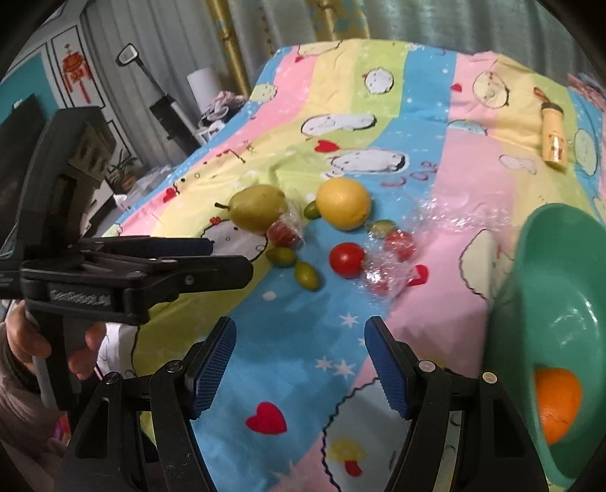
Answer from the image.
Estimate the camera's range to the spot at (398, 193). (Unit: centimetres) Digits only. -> 22.2
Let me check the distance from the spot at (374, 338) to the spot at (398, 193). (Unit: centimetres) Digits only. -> 17.5
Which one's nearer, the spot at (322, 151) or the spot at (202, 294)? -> spot at (202, 294)
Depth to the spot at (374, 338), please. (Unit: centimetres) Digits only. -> 10.0
